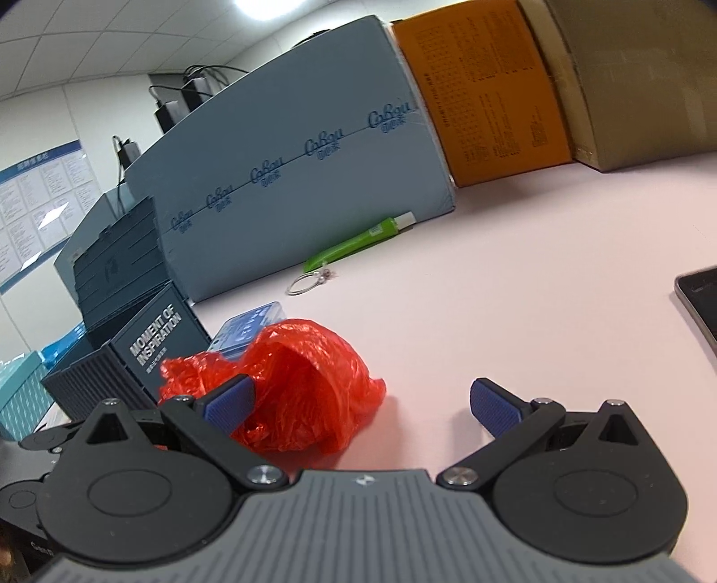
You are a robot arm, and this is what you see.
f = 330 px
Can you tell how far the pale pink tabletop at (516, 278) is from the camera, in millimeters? 222 mm
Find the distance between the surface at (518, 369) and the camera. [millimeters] 154 mm
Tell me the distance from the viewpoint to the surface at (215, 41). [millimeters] 2490 mm
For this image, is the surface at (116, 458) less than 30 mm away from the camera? No
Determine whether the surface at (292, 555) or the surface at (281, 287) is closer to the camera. The surface at (292, 555)
